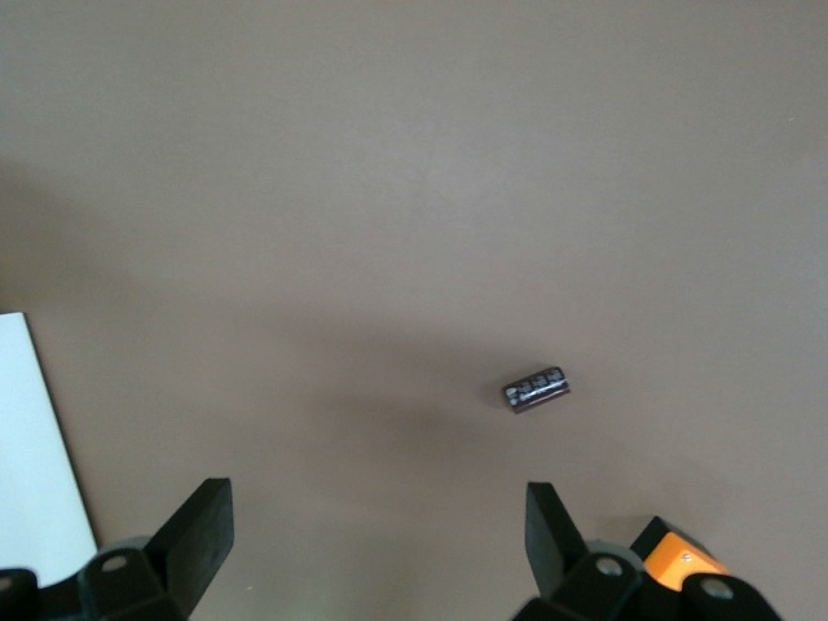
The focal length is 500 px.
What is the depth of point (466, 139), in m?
0.499
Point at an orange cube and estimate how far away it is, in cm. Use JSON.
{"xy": [679, 556], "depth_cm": 51.4}
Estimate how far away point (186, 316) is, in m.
0.532
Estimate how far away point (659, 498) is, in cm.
54.7
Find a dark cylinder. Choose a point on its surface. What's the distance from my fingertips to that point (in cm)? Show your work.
Where the fingertips would meet: at (384, 494), depth ~ 16.4 cm
Dark cylinder: at (537, 388), depth ~ 50.5 cm
Ahead = object depth - fingertip depth = 50.5 - 16.4 = 34.1 cm
Right of the fingertips ~ 13.2 cm
Down from the fingertips ~ 1.7 cm
Distance = sqrt(ahead**2 + right**2 + down**2) = sqrt(34.1**2 + 13.2**2 + 1.7**2) = 36.6 cm
